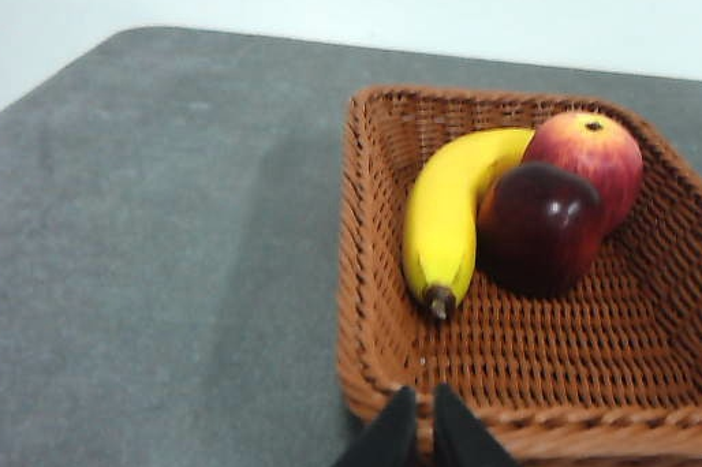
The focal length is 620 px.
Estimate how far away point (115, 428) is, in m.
0.241
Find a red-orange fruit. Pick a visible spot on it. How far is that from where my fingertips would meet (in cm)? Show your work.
Where the fingertips would meet: at (430, 403), depth ≈ 12.3 cm
Red-orange fruit: at (593, 152), depth ≈ 33.0 cm
Forward = object depth - fingertip depth = 33.0 - 12.3 = 20.7 cm
Right of the fingertips ≈ 8.8 cm
Down from the fingertips ≈ -8.4 cm
Total distance = √(forward² + right² + down²) = √(20.7² + 8.8² + (-8.4)²) = 24.0 cm
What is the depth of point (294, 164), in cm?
43.8
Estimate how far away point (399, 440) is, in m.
0.098
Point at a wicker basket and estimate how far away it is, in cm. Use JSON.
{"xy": [389, 337], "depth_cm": 23.9}
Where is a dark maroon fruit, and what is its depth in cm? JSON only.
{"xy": [538, 228], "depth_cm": 29.2}
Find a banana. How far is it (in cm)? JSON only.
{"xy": [443, 213], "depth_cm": 30.4}
